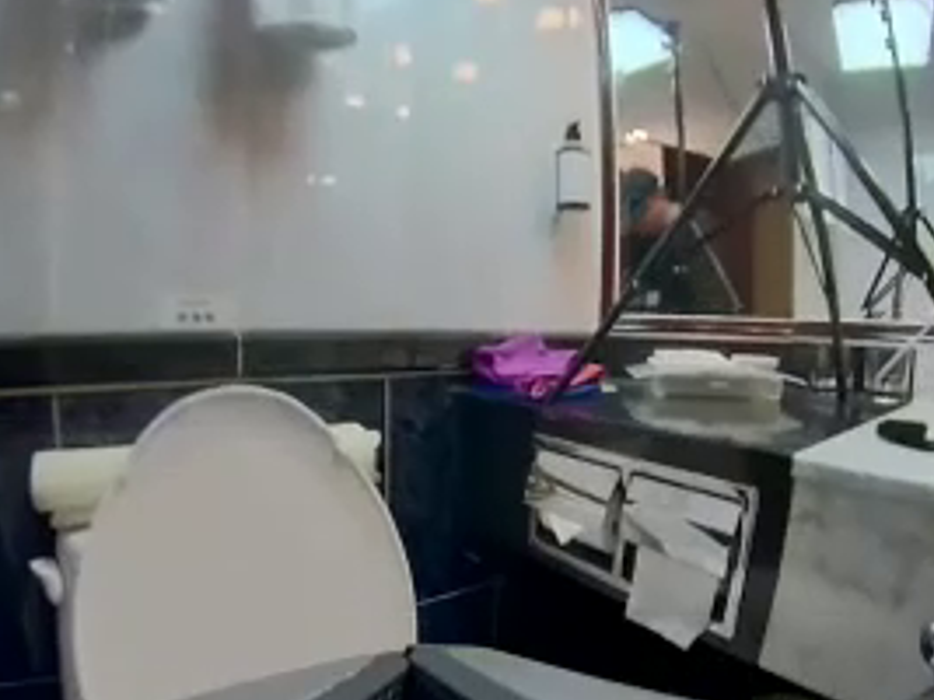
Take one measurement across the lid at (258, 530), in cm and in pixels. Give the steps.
True size ≈ 30.6 cm
Opposite edges: (81, 574), (380, 501)
Apparent size = √((380 - 81)² + (574 - 501)²) = 308 px
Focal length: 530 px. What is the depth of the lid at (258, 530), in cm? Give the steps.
Distance from the camera = focal length · true size / apparent size = 530 · 30.6 / 308 = 52.7 cm
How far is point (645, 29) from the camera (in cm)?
99.6
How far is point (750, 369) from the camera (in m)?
0.759
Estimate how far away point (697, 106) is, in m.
1.072
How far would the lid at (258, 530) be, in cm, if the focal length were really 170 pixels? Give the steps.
Distance from the camera = focal length · true size / apparent size = 170 · 30.6 / 308 = 16.9 cm
